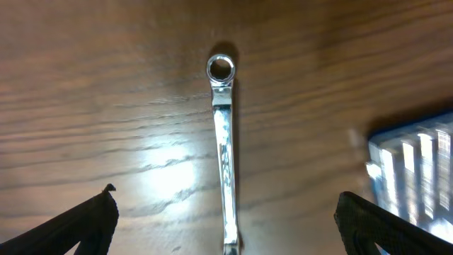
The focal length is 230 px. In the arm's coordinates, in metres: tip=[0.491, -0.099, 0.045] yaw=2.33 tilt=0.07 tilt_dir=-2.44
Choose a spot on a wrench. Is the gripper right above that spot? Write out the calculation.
Wrench: pixel (223, 142)
Going straight down, the gripper lands at: (224, 152)
Offset right in the picture ≈ -0.001 m
Offset up in the picture ≈ 0.008 m
Picture right, in the arm's axes = (cos(yaw), sin(yaw)) = (cos(2.33), sin(2.33)) = (-0.688, 0.725)
Picture up, in the arm's axes = (-sin(yaw), cos(yaw)) = (-0.725, -0.688)
Move = offset right × picture right + offset up × picture up = -0.001 × (-0.688, 0.725) + 0.008 × (-0.725, -0.688) = (-0.005, -0.006) m
Target = tip + move = (0.491, -0.099) + (-0.005, -0.006) = (0.486, -0.105) m
Length of the move = √((-0.005)² + (-0.006)²) = 0.008 m
Lined up (within 0.02 m)? 0.008 < 0.02, so yes
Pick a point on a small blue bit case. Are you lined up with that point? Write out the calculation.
Small blue bit case: pixel (415, 170)
Going straight down, the gripper lands at: (224, 152)
Offset right in the picture ≈ 0.118 m
Offset up in the picture ≈ -0.009 m
Picture right, in the arm's axes = (cos(yaw), sin(yaw)) = (cos(2.33), sin(2.33)) = (-0.688, 0.725)
Picture up, in the arm's axes = (-sin(yaw), cos(yaw)) = (-0.725, -0.688)
Move = offset right × picture right + offset up × picture up = 0.118 × (-0.688, 0.725) + (-0.009) × (-0.725, -0.688) = (-0.075, 0.092) m
Target = tip + move = (0.491, -0.099) + (-0.075, 0.092) = (0.416, -0.007) m
Length of the move = √((-0.075)² + 0.092²) = 0.119 m
Lined up (within 0.02 m)? 0.119 ≥ 0.02, so no
